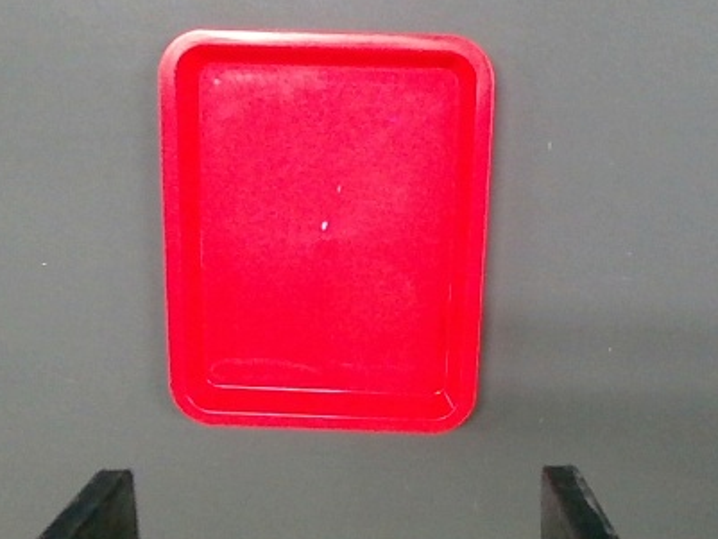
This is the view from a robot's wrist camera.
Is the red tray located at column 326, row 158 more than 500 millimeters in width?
Nope
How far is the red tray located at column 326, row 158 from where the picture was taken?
0.586 meters
